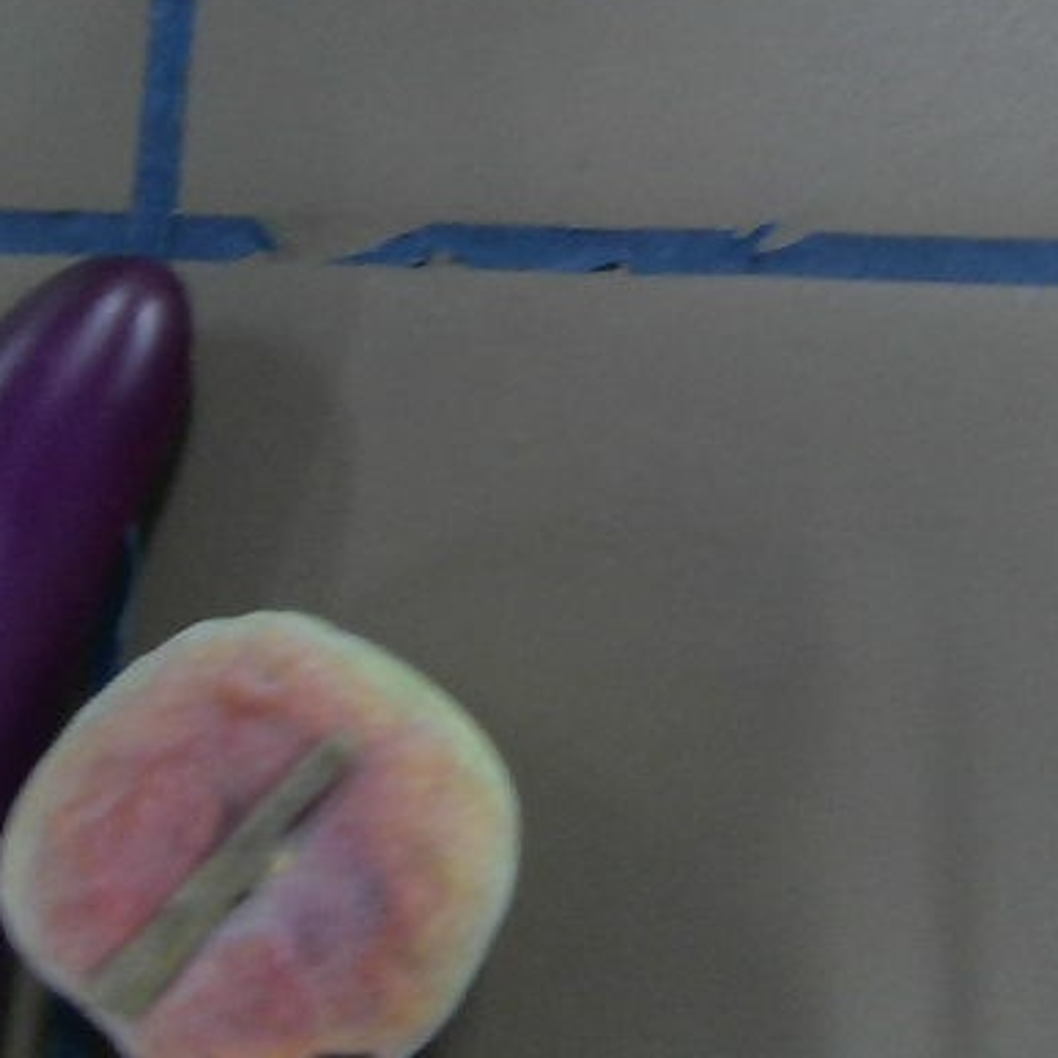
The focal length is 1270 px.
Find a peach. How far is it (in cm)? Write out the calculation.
Position in the image: (256, 853)
Edge pixels: (77, 714), (455, 1004)
Apparent size = sqrt((455 - 77)^2 + (1004 - 714)^2) = 476 px
True size ≈ 7.3 cm
Depth = focal length * true size / apparent size = 1270 * 7.3 / 476 = 19.5 cm
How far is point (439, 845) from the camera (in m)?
0.194
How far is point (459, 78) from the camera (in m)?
0.274
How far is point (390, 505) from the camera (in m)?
0.261
